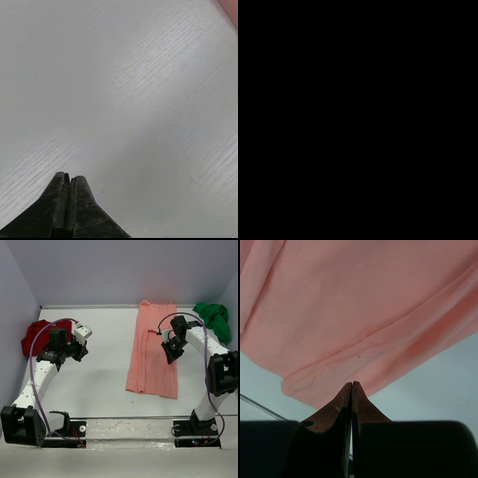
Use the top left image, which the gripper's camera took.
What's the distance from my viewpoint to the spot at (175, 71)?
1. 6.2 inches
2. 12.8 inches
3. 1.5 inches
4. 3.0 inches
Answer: 2.
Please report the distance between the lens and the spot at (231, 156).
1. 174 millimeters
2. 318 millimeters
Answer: 2.
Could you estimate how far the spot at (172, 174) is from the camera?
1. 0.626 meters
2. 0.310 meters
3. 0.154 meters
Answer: 2.
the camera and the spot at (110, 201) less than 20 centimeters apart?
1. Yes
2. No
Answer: 2.
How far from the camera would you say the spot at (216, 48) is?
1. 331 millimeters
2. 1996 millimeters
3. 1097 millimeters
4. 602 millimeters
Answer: 1.
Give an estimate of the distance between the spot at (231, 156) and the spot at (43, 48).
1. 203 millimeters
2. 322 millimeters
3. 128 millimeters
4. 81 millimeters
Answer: 1.
